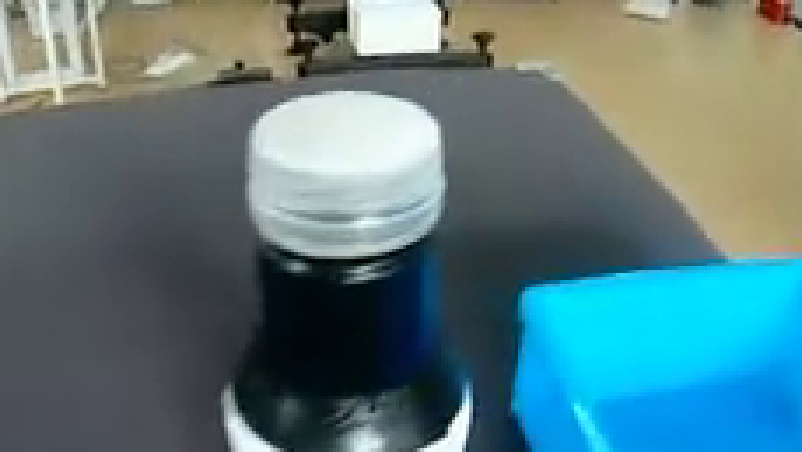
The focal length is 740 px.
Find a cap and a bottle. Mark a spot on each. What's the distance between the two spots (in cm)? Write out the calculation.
Cap: at (344, 166), depth ~ 13.9 cm
Bottle: at (344, 401), depth ~ 16.5 cm
Difference in the image plane ~ 4.8 cm
Depth difference = 16.5 - 13.9 = 2.6 cm
Straight-line distance = sqrt(difference in the image plane**2 + depth difference**2) = sqrt(4.8**2 + 2.6**2) = 5.5 cm
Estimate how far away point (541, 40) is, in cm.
309.3
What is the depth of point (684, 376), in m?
0.351
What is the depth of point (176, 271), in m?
0.444
